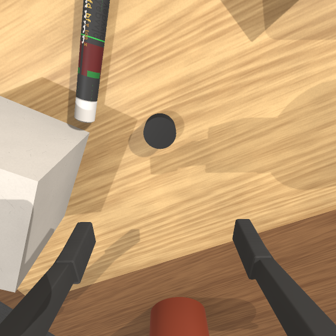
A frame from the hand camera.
Operator: Does the ray from the fingers go within 20 mm of the cap seen at 160,131?
Robot: Nope
Operator: Let me know the depth of the cap seen at 160,131.
Robot: 133 mm
